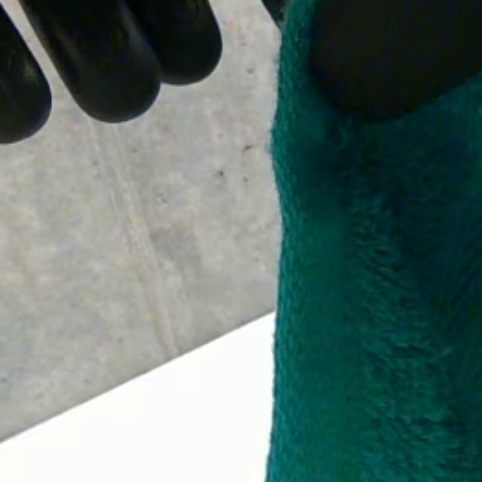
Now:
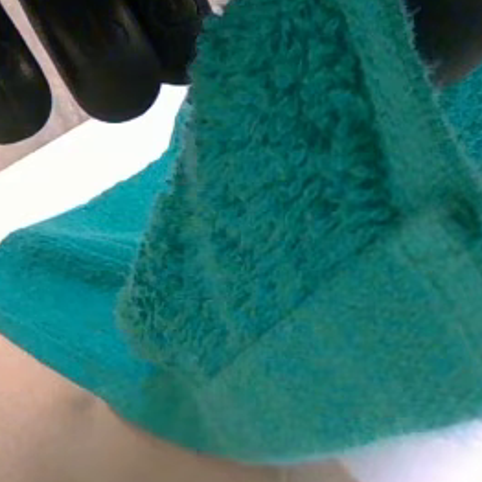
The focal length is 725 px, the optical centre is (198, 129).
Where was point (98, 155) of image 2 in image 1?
[199, 406]
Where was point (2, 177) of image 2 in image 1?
[104, 402]
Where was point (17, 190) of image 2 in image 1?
[119, 426]
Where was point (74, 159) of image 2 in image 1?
[175, 402]
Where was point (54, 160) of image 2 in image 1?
[155, 398]
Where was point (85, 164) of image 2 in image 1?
[186, 414]
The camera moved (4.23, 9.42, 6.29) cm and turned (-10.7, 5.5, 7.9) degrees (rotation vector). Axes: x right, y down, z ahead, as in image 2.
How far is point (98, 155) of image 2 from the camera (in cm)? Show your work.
Same point in image 1: (199, 406)
Lens distortion: small
Without the rotation = (199, 406) rotated by (10.7, -5.5, -7.9) degrees = (158, 262)
Shift in y = 262 − 155 = 107 px
Pixels from centre = 262 − 129 = 133 px
Depth = (focal length × move down − pixels from centre × move ahead) ÷ shift = (725 × 9.42 − 133 × 6.29) ÷ 107 = (6829.5 − 836.57) ÷ 107 = 5992.93 ÷ 107 = 56.0 cm
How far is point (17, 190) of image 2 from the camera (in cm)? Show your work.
Same point in image 1: (119, 426)
Lens distortion: small
Without the rotation = (119, 426) rotated by (10.7, -5.5, -7.9) degrees = (85, 293)
Shift in y = 293 − 190 = 103 px
Pixels from centre = 293 − 129 = 164 px
Depth = (focal length × move down − pixels from centre × move ahead) ÷ shift = (725 × 9.42 − 164 × 6.29) ÷ 103 = (6829.5 − 1031.56) ÷ 103 = 5797.94 ÷ 103 = 56.3 cm
